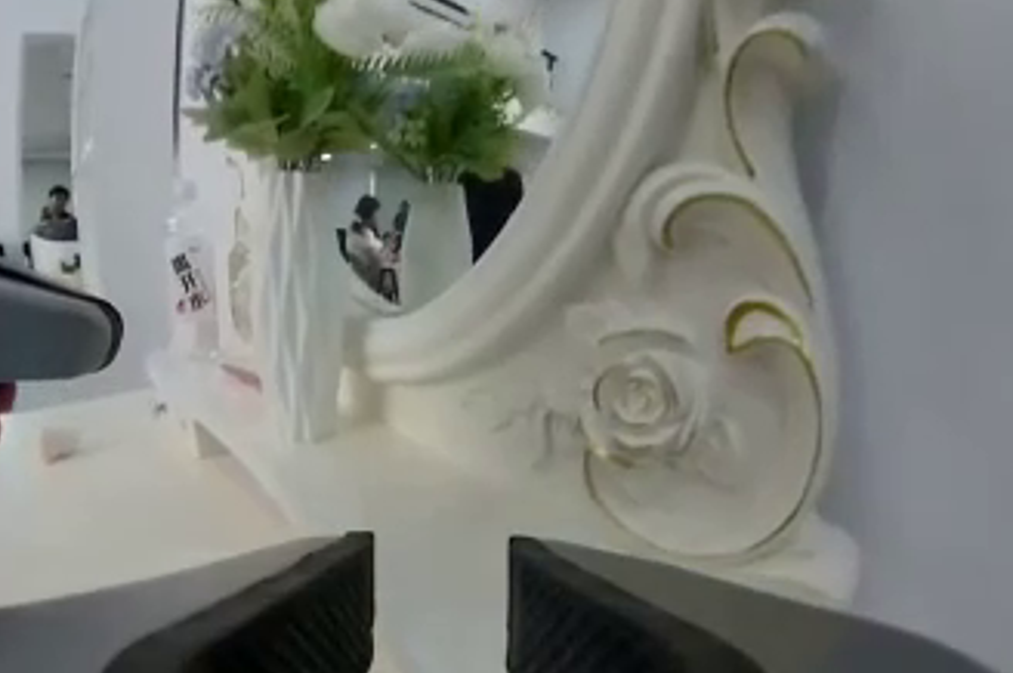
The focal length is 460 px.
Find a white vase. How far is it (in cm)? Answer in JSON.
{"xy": [304, 279], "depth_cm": 32.8}
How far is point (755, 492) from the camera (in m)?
0.179
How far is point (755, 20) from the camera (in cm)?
15.4
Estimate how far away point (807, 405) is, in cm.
16.0
